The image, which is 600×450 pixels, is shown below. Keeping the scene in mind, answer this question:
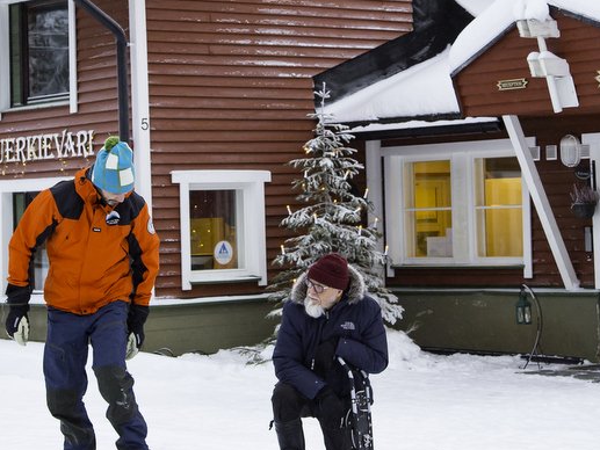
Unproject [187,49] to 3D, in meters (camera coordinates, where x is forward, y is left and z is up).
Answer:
(14.90, 1.22, 1.90)

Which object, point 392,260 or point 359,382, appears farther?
point 392,260

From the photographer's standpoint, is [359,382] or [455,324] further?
[455,324]

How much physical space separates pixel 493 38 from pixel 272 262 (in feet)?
14.2

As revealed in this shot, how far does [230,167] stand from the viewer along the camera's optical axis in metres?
15.2

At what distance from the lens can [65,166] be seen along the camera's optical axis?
15.4m

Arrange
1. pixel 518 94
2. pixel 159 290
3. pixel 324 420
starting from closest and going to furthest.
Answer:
pixel 324 420 < pixel 518 94 < pixel 159 290

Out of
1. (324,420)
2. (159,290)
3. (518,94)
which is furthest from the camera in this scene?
(159,290)

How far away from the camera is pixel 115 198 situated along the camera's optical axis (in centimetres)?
715

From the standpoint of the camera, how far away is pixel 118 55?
47.3 ft

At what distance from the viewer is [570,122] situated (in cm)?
1424

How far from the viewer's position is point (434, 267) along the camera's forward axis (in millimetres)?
15488

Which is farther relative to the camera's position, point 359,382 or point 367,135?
point 367,135

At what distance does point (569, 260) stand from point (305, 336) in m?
7.14

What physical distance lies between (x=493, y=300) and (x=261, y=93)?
344 cm

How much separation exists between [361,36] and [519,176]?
2.77 m

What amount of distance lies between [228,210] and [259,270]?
76cm

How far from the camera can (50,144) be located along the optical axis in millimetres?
15530

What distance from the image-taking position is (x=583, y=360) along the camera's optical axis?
46.4ft

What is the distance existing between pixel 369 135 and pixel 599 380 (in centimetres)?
420

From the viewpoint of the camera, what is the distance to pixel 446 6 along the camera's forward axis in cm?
1725

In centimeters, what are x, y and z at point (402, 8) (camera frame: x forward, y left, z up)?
(1695, -125, 265)

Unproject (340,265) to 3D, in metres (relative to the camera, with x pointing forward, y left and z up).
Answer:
(7.49, -0.22, -0.22)
